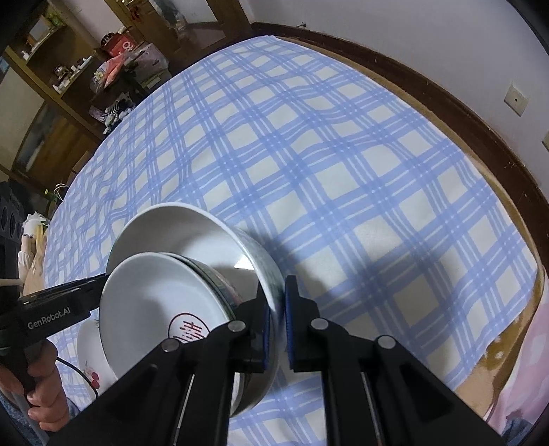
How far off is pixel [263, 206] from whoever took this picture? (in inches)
7.4 in
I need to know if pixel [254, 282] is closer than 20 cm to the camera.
Yep
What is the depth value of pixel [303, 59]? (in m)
0.270 m
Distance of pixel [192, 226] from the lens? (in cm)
15.3 cm
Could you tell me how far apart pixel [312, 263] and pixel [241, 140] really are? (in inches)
6.0 in
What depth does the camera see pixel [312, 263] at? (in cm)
15.7 cm
